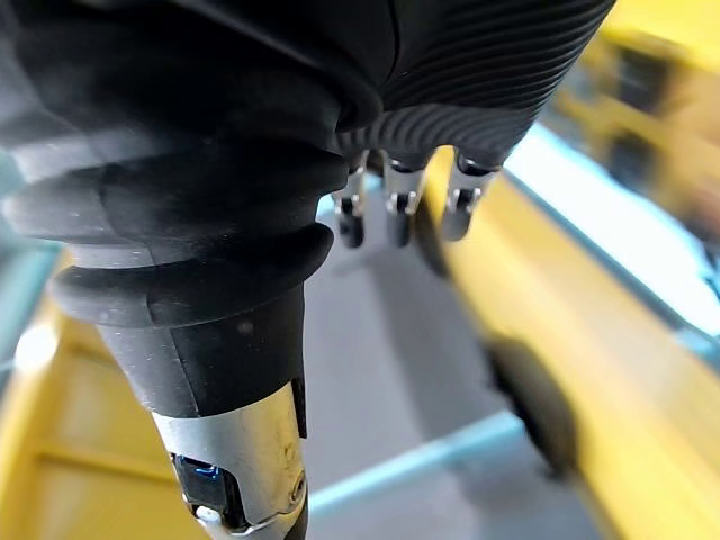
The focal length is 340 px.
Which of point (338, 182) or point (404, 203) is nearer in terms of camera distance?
point (338, 182)

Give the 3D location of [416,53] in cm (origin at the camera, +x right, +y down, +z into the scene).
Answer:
(1.2, -4.3, 6.3)

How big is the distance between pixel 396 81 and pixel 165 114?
4.7 cm

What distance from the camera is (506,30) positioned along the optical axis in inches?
2.47

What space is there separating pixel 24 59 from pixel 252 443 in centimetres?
7.5

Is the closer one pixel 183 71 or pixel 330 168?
pixel 183 71

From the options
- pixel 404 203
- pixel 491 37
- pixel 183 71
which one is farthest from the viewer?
pixel 404 203

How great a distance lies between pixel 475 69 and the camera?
0.231ft

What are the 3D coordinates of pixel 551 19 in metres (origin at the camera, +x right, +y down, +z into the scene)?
(0.037, -0.049, 0.063)

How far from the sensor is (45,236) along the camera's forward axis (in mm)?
55

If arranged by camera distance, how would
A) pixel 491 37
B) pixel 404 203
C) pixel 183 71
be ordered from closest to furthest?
pixel 183 71 < pixel 491 37 < pixel 404 203

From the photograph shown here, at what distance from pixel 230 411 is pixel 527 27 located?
0.312 ft

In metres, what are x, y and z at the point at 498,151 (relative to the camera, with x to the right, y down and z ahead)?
(0.045, -0.041, 0.105)

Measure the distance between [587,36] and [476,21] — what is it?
2.5 cm

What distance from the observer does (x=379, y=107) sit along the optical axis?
0.216 feet

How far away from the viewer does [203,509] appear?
3.29 inches

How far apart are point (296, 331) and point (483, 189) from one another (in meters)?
0.12

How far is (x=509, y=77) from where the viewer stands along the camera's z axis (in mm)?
74

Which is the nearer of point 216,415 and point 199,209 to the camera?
point 199,209

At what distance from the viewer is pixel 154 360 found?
0.215 feet

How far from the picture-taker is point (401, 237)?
199 millimetres

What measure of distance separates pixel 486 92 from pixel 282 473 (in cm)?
10.4

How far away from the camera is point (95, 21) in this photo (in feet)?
0.12
